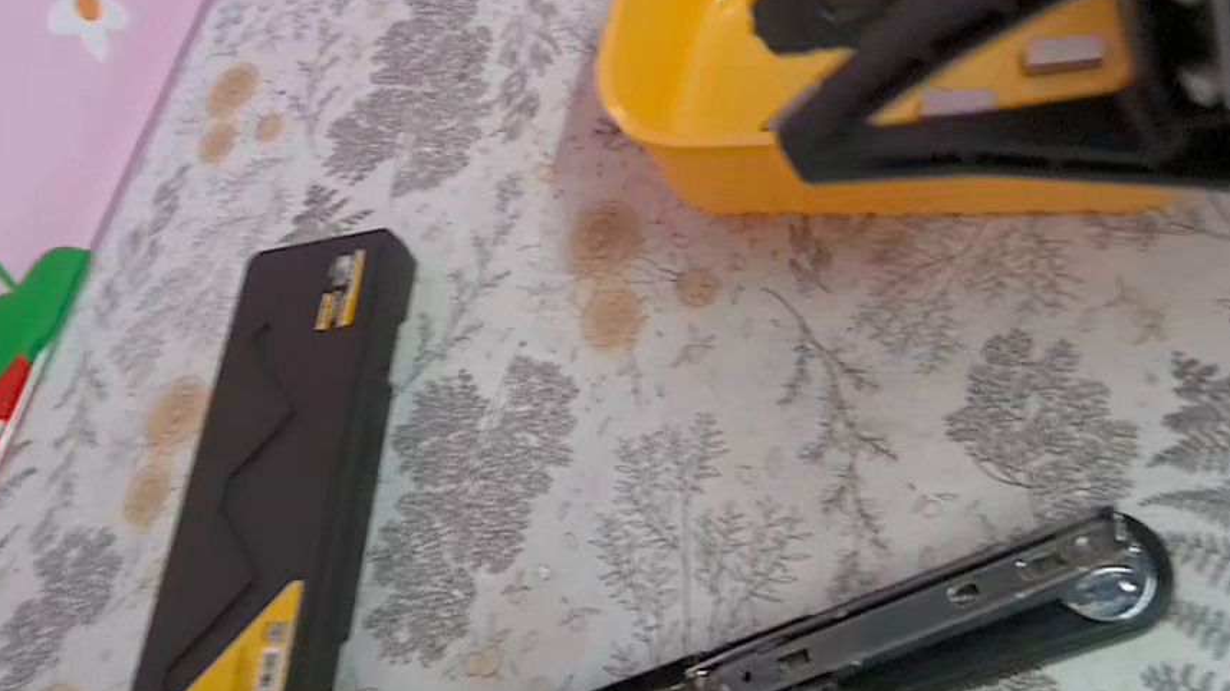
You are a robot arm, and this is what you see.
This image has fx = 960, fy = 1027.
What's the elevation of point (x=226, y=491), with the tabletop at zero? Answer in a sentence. It's 25 millimetres up.
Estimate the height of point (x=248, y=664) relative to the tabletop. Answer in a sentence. It's 26 millimetres up.
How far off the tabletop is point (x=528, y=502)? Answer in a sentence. It's 0 millimetres up.
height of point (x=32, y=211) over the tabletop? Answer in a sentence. It's 24 millimetres up.
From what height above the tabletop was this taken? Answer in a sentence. It's 341 millimetres up.
